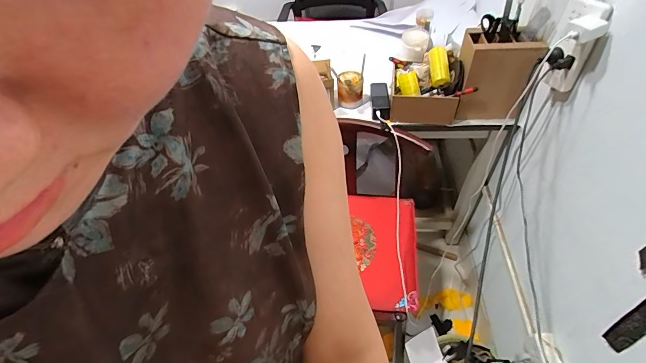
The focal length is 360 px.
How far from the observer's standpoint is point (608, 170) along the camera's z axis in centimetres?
74.6

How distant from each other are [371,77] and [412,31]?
22.8cm

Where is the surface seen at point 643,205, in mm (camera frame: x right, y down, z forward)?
(566, 42, 630)

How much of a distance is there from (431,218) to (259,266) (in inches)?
60.80

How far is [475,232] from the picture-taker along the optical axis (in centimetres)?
137.8

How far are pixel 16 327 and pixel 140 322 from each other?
62 mm

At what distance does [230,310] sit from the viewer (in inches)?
9.24

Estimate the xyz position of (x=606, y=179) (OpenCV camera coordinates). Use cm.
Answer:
(59.2, -0.4, 74.6)

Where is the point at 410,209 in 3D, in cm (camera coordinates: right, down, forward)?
(29.9, 9.5, 122.3)

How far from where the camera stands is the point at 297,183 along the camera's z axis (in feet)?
0.806

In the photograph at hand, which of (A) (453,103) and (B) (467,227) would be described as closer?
(A) (453,103)

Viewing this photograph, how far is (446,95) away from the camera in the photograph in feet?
3.410

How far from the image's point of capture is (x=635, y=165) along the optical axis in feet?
2.095

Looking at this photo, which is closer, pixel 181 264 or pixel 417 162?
pixel 181 264

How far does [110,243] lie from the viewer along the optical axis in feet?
0.577

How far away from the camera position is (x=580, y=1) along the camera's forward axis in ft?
2.530

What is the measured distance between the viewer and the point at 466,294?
1446 millimetres

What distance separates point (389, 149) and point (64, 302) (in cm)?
181.0

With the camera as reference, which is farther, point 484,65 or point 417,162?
point 417,162

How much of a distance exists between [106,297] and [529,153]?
3.546 feet

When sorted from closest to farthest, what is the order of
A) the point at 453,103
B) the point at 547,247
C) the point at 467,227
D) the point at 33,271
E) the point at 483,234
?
the point at 33,271 < the point at 547,247 < the point at 453,103 < the point at 483,234 < the point at 467,227

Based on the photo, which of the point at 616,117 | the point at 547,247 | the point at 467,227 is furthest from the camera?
the point at 467,227

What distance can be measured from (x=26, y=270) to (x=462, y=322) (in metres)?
1.485
